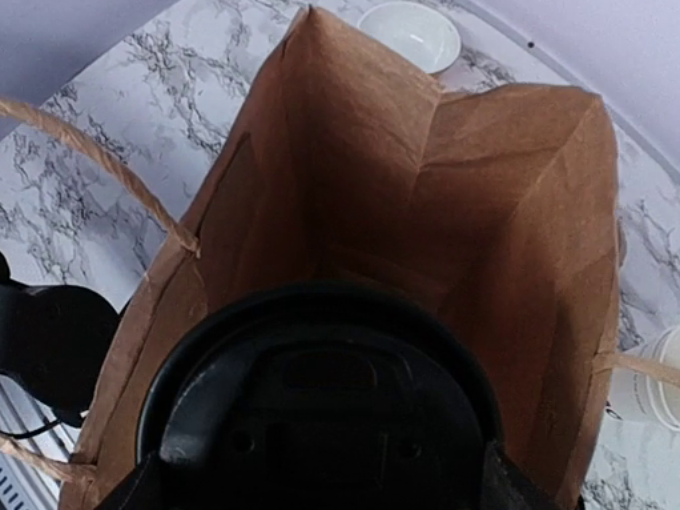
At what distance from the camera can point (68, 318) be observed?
0.573 ft

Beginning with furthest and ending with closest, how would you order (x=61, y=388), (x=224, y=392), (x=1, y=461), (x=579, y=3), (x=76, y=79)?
(x=76, y=79) > (x=579, y=3) > (x=1, y=461) > (x=61, y=388) > (x=224, y=392)

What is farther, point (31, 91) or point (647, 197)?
point (31, 91)

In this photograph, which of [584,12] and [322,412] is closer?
[322,412]

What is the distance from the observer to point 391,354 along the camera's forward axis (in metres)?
0.094

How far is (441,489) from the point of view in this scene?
0.088 m

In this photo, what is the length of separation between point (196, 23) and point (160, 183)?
247 millimetres

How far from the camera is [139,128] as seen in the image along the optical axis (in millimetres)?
486

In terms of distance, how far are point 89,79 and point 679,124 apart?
2.514 ft

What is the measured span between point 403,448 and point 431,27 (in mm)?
509

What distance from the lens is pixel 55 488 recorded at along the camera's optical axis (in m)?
0.357

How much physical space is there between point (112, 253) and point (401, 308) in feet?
1.388

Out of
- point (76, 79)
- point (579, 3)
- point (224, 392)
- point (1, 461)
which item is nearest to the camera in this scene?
point (224, 392)

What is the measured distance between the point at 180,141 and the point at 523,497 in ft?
1.609

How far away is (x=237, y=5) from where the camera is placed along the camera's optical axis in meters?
0.553

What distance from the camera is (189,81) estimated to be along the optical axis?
50.9 centimetres

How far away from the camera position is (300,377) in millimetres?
93

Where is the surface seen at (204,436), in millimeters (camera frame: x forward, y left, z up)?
(89, 28, -38)

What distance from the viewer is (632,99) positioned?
492mm

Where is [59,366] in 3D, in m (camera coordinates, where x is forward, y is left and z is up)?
(0.168, 0.120, -0.049)

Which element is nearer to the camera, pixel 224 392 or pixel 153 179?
pixel 224 392

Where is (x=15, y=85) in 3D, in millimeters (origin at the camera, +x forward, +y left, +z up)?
(499, 451, 236)

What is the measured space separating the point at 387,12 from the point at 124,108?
0.337 metres
